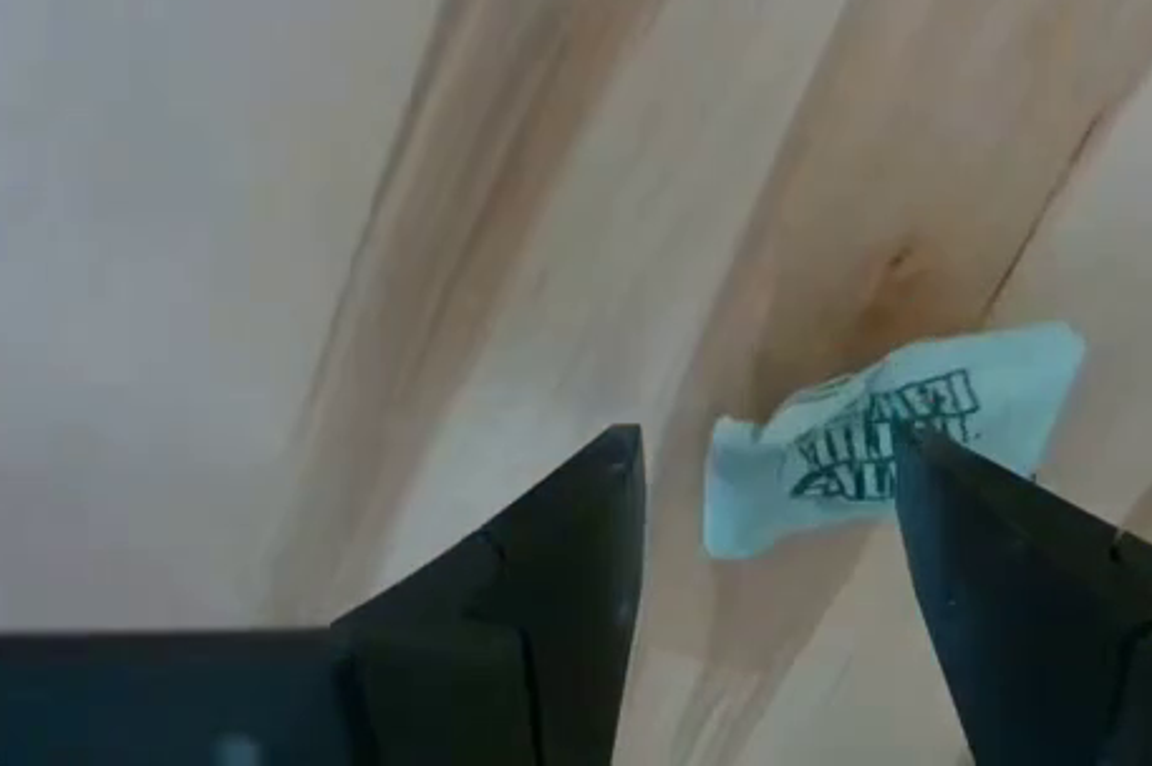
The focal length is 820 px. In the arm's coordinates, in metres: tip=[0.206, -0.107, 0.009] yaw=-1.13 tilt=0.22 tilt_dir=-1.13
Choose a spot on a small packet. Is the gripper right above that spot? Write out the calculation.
Small packet: at (976, 386)
Spot straight below the gripper: (767, 448)
Offset right in the image ~ 0.028 m
Offset up in the image ~ 0.009 m
Image right, in the arm's axes = (cos(yaw), sin(yaw)) = (cos(-1.13), sin(-1.13)) = (0.427, -0.904)
Image up, in the arm's axes = (-sin(yaw), cos(yaw)) = (0.904, 0.427)
Move = offset right * image right + offset up * image up = 0.028 * (0.427, -0.904) + 0.009 * (0.904, 0.427) = (0.020, -0.021) m
Target = tip + move = (0.206, -0.107) + (0.020, -0.021) = (0.226, -0.128) m
Length of the move = sqrt(0.020**2 + (-0.021)**2) = 0.029 m
Lined up (within 0.02 m)? 0.029 >= 0.02, so no
